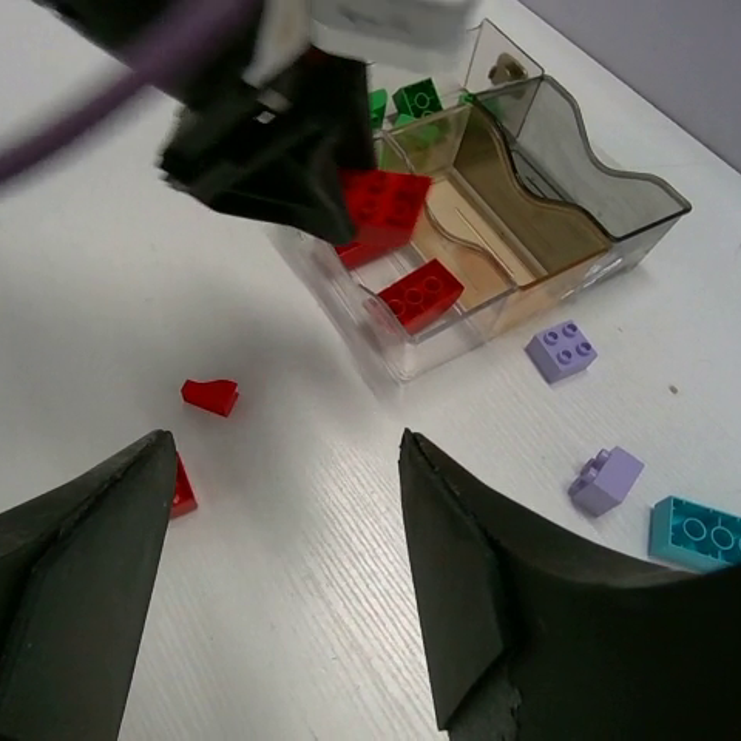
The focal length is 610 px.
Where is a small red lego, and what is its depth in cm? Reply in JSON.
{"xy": [216, 397], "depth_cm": 38.8}
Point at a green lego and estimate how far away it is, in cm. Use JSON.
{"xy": [416, 101], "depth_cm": 51.2}
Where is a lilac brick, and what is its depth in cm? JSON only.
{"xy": [605, 482], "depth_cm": 35.3}
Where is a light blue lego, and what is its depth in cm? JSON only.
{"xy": [693, 536], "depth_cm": 35.5}
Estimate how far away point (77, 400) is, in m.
0.398
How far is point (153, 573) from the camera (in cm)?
13.1
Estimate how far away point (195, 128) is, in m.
0.225
